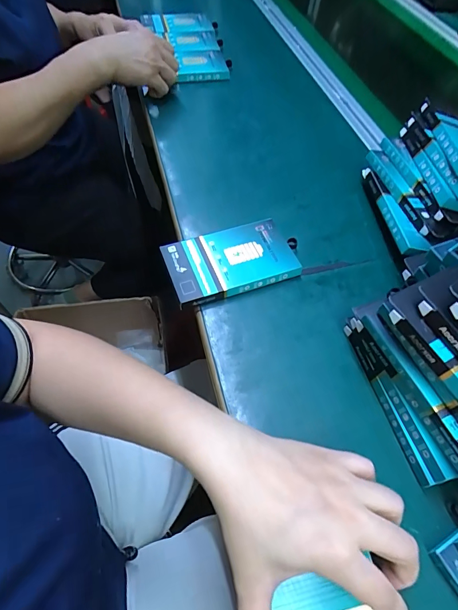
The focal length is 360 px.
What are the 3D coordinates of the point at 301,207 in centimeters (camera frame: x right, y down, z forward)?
(8.9, -11.9, 43.6)

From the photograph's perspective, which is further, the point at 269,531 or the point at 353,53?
the point at 353,53

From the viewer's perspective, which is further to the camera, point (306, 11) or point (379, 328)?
point (306, 11)

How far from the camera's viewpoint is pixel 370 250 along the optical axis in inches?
15.85

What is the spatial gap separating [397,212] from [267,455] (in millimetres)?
305

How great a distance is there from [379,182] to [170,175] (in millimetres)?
255

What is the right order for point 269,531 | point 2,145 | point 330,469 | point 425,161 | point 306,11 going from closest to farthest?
point 269,531 → point 330,469 → point 425,161 → point 2,145 → point 306,11

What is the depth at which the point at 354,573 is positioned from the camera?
0.666ft

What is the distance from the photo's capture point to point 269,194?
441mm

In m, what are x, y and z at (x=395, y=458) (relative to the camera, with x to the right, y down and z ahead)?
(0.135, 0.124, 0.290)

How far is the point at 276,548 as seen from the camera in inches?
8.17

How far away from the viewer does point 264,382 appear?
12.36 inches

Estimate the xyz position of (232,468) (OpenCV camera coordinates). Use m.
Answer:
(0.002, 0.102, 0.222)

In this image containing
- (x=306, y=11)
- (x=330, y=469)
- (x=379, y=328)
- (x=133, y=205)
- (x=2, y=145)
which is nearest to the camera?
(x=330, y=469)

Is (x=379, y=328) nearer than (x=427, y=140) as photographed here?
Yes

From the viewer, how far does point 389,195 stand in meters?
0.41

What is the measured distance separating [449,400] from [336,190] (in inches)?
11.79

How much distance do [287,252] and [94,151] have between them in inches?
22.24

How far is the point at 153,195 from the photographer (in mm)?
868

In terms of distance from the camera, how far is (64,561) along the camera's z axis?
208mm

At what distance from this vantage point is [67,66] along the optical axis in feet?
1.48

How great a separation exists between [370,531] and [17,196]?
2.436ft

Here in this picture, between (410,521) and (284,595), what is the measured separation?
0.11 meters
